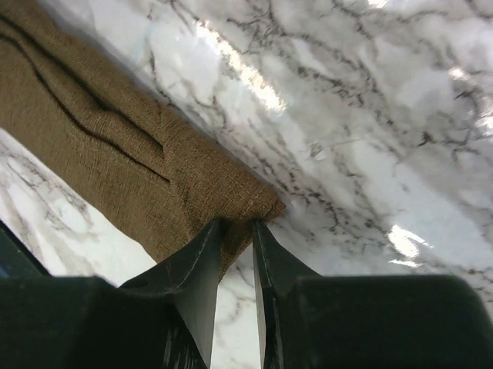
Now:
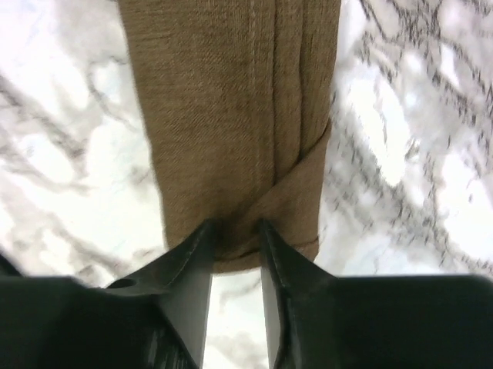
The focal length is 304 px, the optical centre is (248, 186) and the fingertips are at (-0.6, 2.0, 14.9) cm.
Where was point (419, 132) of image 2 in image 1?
[312, 129]
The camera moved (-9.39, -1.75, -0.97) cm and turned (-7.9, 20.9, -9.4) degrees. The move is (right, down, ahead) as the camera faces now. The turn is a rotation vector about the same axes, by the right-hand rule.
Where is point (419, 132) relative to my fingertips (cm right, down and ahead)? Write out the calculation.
In image 1: (312, 129)
Lens distortion: small
Without the rotation = (312, 129) rotated by (7.9, -20.9, 9.4) degrees = (213, 88)
Shift in x = 213 − 419 = -206 px
Pixels from centre = 213 − 248 = -35 px
Depth = (focal length × move right − pixels from centre × move ahead) / shift = (304 × (-9.39) − (-35) × (-0.97)) / (-206) = (-2854.56 − 33.95) / (-206) = -2888.51 / (-206) = 14.0 cm
Right of the camera = (x − centre x) × depth / focal length = (419 − 248) × 14.0 / 304 = 7.9 cm
Down from the camera = (y − centre y) × depth / focal length = (132 − 186) × 14.0 / 304 = -2.5 cm
From the fingertips = (right, down, depth) − fingertips = (7.9, -2.5, 14.0) − (-0.6, 2.0, 14.9) = (8.5, -4.5, -0.9) cm
Between the fingers? no
